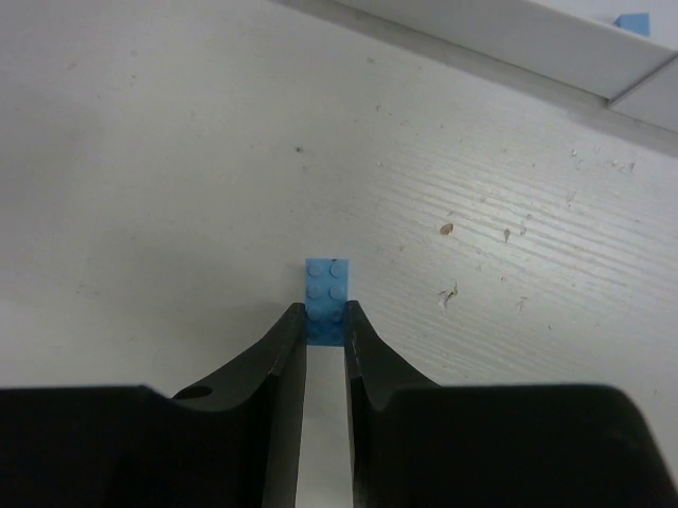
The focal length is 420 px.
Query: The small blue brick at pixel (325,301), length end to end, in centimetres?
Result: 3.0 cm.
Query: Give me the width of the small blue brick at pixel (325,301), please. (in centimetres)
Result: 1.4 cm.
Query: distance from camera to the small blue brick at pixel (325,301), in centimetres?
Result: 14.7 cm.
